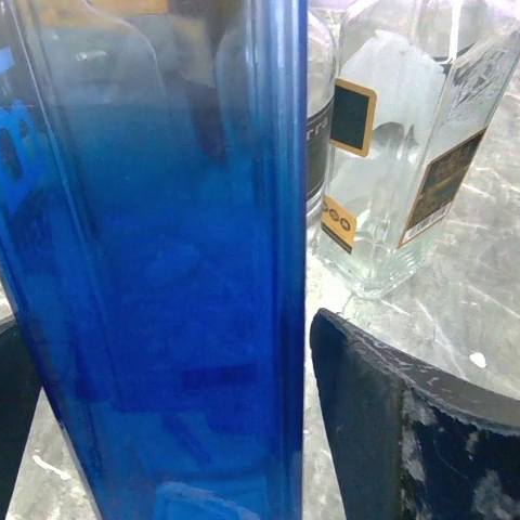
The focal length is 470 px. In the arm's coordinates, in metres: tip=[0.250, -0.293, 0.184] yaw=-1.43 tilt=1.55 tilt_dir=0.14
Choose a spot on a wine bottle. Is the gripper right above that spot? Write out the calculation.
Wine bottle: at (161, 217)
Where the gripper would land: (178, 317)
Offset right in the picture ≈ 0.008 m (as if seen from straight overhead; perspective puts the point's pixel left of the landing spot)
Offset up in the picture ≈ -0.015 m (as if seen from straight overhead; perspective puts the point's pixel above the landing spot)
Picture right, in the arm's axes = (cos(yaw), sin(yaw)) = (cos(-1.43), sin(-1.43)) = (0.140, -0.990)
Picture up, in the arm's axes = (-sin(yaw), cos(yaw)) = (0.990, 0.140)
Move = offset right × picture right + offset up × picture up = 0.008 × (0.140, -0.990) + (-0.015) × (0.990, 0.140) = (-0.014, -0.010) m
Goal = tip + move = (0.250, -0.293) + (-0.014, -0.010) = (0.236, -0.303) m
Distance to move = √((-0.014)² + (-0.010)²) = 0.017 m
Lined up (within 0.02 m)? 0.017 < 0.02, so yes
